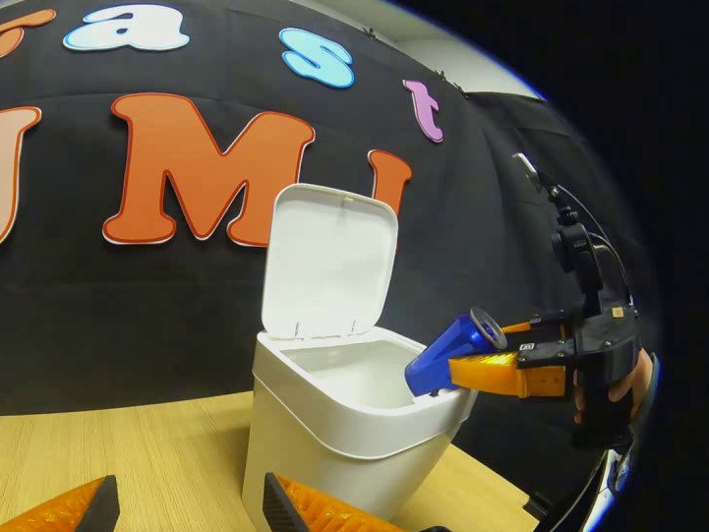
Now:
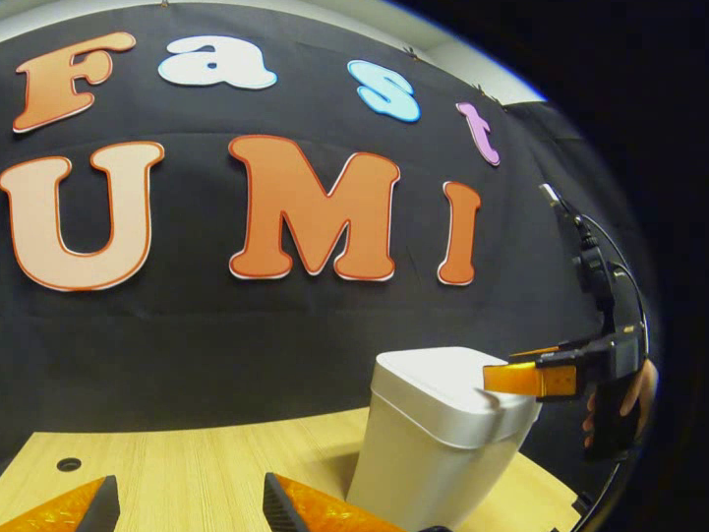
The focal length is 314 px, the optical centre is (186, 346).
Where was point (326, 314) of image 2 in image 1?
[220, 284]
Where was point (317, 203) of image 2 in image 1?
[208, 162]
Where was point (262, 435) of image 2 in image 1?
[154, 417]
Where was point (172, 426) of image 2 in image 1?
[56, 408]
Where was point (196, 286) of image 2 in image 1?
[65, 255]
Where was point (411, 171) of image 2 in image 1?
[330, 135]
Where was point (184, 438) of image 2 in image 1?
[69, 421]
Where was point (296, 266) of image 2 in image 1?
[181, 231]
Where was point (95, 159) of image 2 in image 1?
out of view
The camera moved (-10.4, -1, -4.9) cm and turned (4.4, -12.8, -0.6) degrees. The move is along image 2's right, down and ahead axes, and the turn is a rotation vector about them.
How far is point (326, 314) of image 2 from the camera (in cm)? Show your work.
Match in image 1: (220, 284)
Lens distortion: too large to triangulate
Depth by eye: about 60.0 cm
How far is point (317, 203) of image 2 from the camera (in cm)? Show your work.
Match in image 1: (208, 162)
Lens distortion: too large to triangulate
Depth by eye: about 49.9 cm
